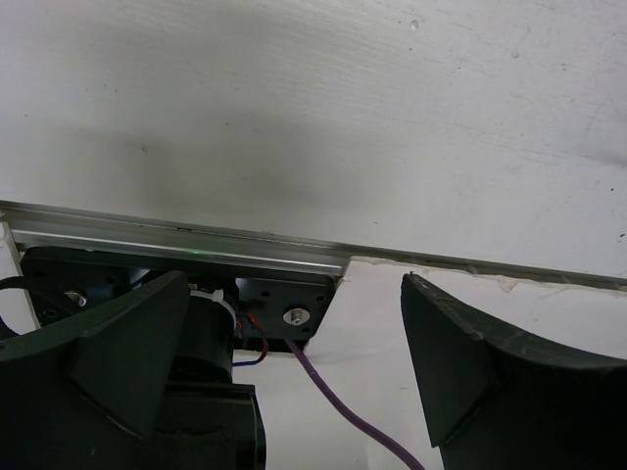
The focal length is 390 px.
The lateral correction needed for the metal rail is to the left.
